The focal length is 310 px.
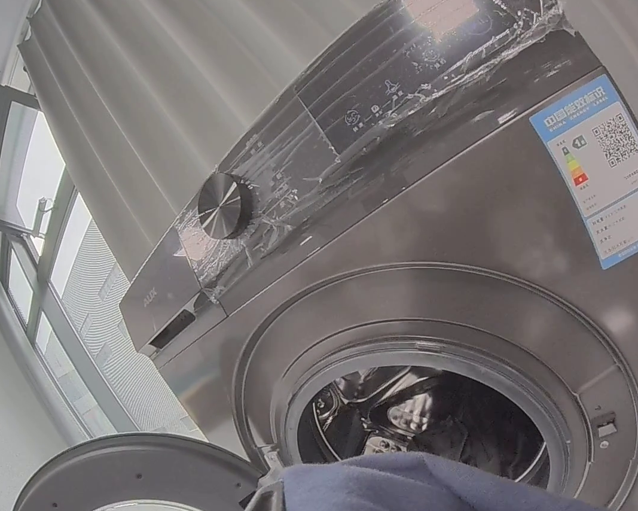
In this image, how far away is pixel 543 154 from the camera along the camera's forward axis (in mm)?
181

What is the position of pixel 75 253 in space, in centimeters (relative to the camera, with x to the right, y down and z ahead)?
(-171.6, -9.0, 183.6)

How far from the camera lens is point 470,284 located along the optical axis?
0.727 ft

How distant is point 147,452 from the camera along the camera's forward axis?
294 millimetres

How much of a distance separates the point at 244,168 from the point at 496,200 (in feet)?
0.66

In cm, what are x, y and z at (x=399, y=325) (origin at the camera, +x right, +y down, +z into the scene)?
(6.9, 5.8, 25.6)

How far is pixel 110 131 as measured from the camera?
41.59 inches

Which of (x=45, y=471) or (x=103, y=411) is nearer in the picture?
(x=45, y=471)

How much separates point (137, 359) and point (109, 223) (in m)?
1.15

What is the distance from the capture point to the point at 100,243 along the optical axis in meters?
1.69

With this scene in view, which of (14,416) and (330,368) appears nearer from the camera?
(330,368)

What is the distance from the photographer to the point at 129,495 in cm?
26.6

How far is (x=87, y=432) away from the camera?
2.36 metres

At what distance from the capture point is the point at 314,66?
0.23 meters

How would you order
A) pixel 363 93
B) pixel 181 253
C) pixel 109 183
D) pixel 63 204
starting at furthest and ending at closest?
1. pixel 63 204
2. pixel 109 183
3. pixel 181 253
4. pixel 363 93

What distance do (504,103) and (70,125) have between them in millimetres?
1656

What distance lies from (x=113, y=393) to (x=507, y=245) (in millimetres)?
2840

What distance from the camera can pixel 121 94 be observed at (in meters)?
1.00

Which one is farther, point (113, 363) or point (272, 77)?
point (113, 363)

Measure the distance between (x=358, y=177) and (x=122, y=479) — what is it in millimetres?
426

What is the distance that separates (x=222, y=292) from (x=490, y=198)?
25.4cm

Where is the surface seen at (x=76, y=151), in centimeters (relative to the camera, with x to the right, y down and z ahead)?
(-107.0, -53.0, 115.8)

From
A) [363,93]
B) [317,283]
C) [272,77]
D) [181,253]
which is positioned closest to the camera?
[363,93]
